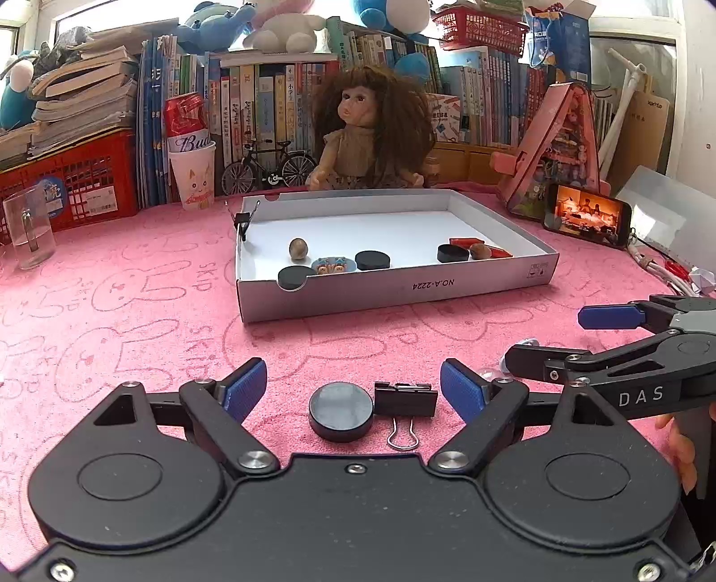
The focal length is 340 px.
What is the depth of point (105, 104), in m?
0.358
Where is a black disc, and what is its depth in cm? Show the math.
Location: (341, 411)
Opposite edges: (308, 412), (373, 412)
Size in pixels = 373 - 308 = 65 px
Actual size: about 3.3 cm
Depth = focal length * actual size / size in pixels = 340 * 3.3 / 65 = 17.3 cm
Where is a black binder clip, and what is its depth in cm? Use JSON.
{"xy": [405, 401], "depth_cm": 16.6}
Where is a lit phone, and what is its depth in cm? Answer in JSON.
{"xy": [586, 215], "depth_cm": 43.7}
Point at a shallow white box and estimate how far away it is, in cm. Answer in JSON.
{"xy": [403, 287], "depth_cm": 25.3}
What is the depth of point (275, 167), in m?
0.552
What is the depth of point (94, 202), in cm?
42.8
